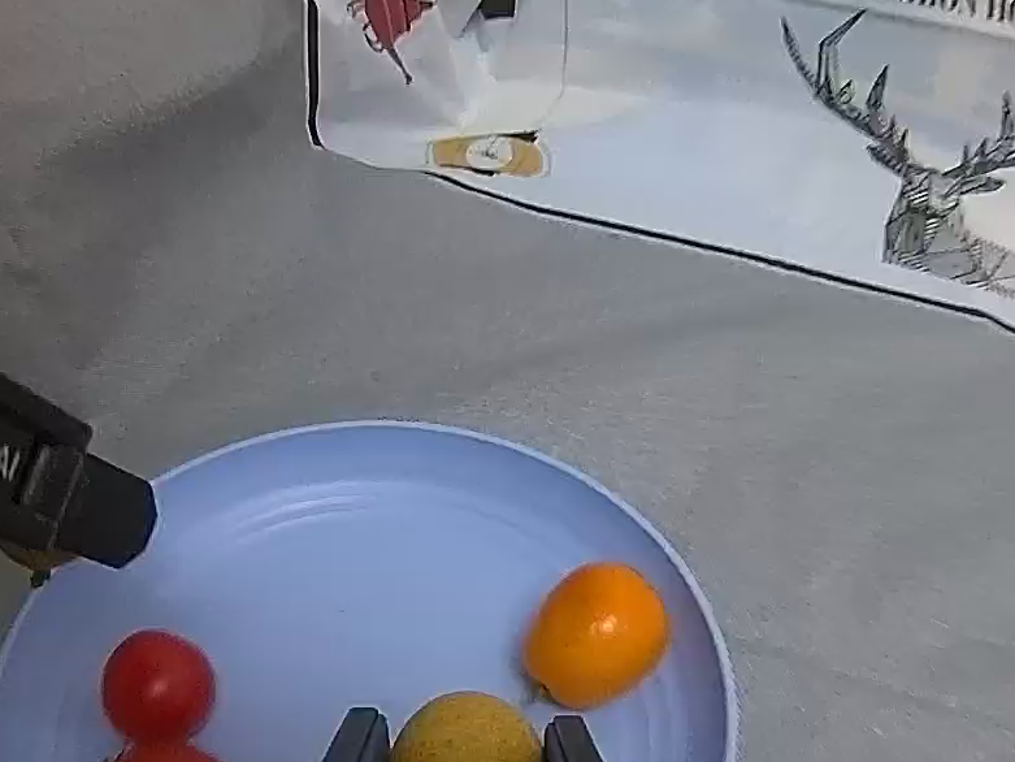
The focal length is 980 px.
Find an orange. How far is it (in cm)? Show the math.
Position in the image: (603, 631)
Endpoints: (541, 690), (649, 582)
Apparent size = √((649 − 541)² + (690 − 582)²) = 153 px
Real size ≈ 4.0 cm
Depth = focal length × real size / apparent size = 980 × 4.0 / 153 = 25.6 cm
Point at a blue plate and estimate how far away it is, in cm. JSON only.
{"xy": [343, 566], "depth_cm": 29.3}
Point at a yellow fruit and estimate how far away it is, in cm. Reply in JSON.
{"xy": [465, 760], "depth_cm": 12.2}
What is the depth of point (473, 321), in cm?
39.0
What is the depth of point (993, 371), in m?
0.364
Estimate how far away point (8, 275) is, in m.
0.309
